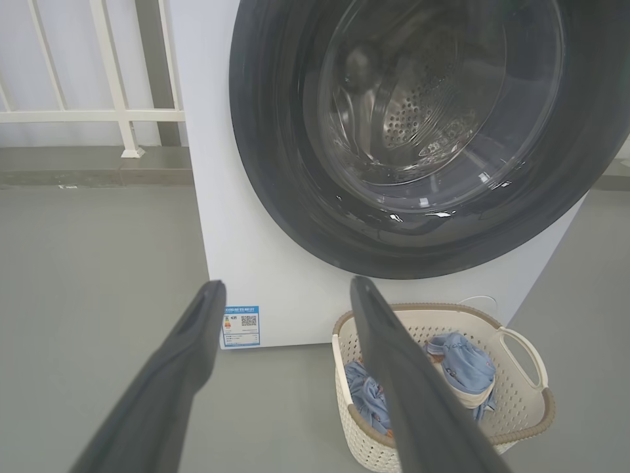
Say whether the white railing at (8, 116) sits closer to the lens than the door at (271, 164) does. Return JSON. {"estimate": false}
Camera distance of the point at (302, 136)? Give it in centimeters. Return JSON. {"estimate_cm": 37.1}
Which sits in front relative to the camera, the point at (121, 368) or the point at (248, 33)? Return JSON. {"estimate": "point at (248, 33)"}
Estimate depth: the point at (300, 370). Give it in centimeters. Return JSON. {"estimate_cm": 56.8}
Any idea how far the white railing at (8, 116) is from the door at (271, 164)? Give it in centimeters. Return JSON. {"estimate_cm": 104.6}
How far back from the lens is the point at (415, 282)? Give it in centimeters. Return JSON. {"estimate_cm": 55.4}
